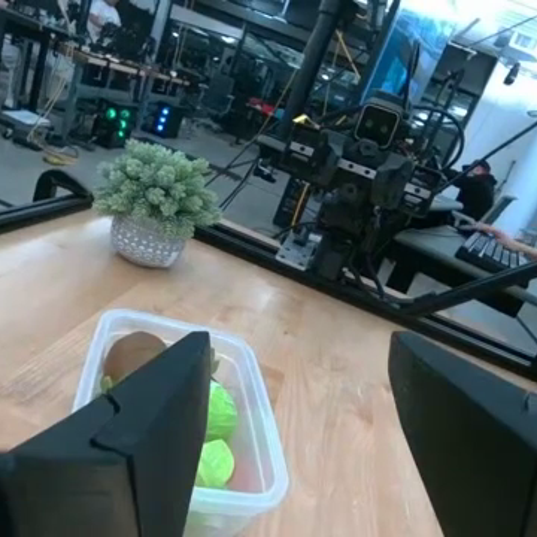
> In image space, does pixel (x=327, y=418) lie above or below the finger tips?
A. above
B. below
B.
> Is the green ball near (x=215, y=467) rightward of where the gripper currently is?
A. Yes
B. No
B.
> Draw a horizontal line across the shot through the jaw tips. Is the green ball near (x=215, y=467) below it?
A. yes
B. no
A.
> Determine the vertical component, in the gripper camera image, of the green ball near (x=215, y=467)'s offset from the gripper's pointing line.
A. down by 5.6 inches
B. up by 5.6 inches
A.
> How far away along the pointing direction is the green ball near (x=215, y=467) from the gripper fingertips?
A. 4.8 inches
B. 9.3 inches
A.
